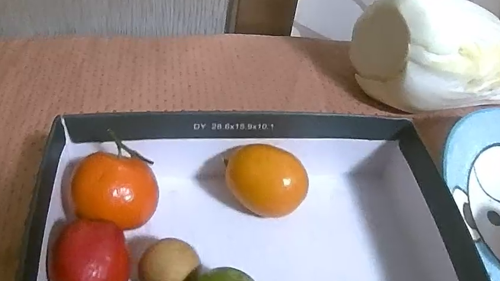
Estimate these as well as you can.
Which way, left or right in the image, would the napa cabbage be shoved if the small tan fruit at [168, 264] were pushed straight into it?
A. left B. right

B

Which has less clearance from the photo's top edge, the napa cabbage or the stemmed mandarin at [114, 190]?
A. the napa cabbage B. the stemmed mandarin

A

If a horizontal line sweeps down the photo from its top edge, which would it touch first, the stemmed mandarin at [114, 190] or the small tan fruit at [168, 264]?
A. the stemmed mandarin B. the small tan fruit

A

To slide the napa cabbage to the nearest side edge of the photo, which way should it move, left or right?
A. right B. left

A

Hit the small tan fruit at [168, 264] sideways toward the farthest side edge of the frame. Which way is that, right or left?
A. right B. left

A

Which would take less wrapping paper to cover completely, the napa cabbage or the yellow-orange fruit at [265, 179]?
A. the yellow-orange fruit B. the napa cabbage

A

